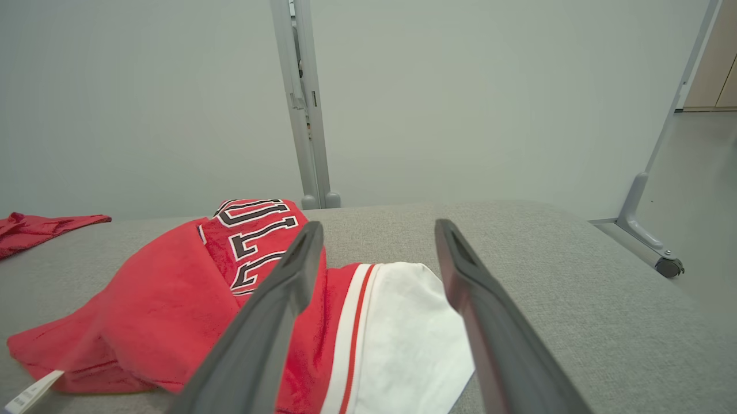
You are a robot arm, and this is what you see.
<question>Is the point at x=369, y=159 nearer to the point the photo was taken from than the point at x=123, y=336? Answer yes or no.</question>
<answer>No.</answer>
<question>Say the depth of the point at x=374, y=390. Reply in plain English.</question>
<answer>Roughly 16.3 cm from the viewpoint.</answer>
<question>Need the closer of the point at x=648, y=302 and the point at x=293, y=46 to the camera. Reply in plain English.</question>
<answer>It's the point at x=648, y=302.</answer>
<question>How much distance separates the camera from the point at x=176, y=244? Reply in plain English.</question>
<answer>22.2 cm from the camera.</answer>
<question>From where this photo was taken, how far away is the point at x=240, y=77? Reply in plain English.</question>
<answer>Close to 58.0 cm.</answer>
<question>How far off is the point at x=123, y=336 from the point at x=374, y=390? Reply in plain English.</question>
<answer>The distance is about 15.2 cm.</answer>
